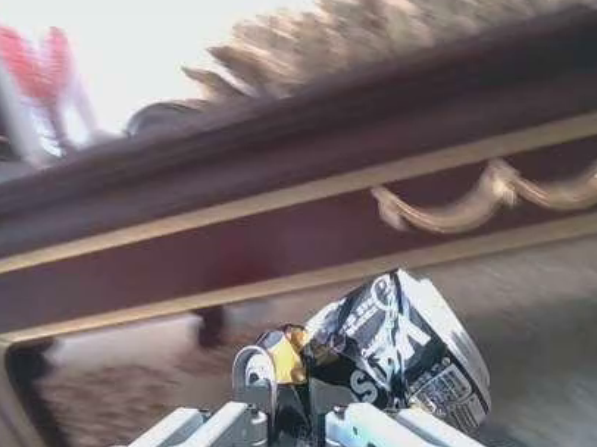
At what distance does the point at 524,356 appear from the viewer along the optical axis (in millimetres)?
986

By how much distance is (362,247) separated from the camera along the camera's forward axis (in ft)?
1.944

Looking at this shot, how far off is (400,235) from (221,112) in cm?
21.4

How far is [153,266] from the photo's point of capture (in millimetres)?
635

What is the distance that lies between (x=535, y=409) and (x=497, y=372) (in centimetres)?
13.3

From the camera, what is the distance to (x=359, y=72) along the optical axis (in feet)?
1.745

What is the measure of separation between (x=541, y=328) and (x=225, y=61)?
1.223 meters

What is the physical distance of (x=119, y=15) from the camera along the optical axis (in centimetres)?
265.1

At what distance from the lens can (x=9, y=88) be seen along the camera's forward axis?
283.0 centimetres

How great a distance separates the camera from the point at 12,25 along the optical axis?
107.76 inches

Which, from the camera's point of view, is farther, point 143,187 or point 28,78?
point 28,78

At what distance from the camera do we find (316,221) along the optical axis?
0.593 metres

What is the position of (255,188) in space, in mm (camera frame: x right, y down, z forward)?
(-45, -35, 595)

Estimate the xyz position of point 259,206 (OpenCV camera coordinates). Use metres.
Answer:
(-0.041, -0.017, 0.599)

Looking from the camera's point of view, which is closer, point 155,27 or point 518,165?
point 518,165

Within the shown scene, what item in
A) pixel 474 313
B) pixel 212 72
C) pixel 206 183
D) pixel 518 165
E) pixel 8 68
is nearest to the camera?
pixel 518 165

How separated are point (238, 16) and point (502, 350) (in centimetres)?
177.2

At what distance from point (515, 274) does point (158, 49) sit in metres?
1.938

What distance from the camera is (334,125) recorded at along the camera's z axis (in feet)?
1.848

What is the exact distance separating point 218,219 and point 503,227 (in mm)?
285

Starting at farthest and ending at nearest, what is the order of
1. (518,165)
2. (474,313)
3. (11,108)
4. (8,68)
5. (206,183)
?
(11,108)
(8,68)
(474,313)
(206,183)
(518,165)

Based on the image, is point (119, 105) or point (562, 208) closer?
point (562, 208)

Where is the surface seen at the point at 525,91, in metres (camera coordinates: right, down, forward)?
(0.202, -0.116, 0.534)
